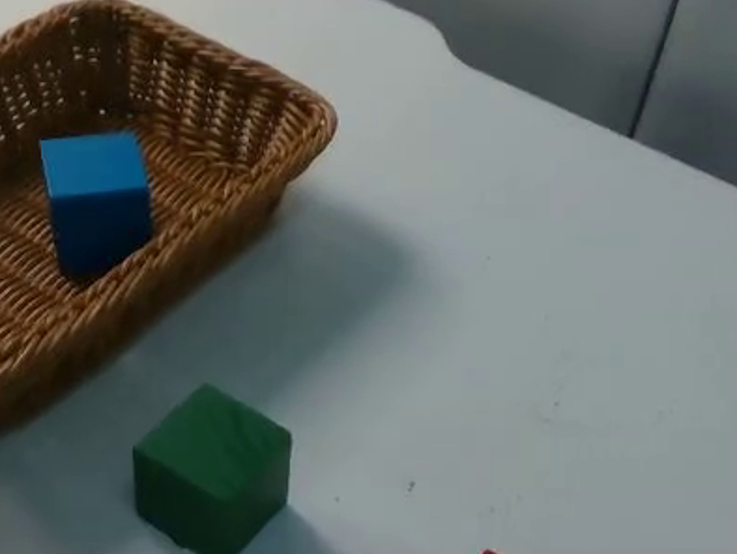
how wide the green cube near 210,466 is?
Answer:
Approximately 6.6 centimetres.
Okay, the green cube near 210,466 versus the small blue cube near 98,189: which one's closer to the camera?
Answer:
the green cube
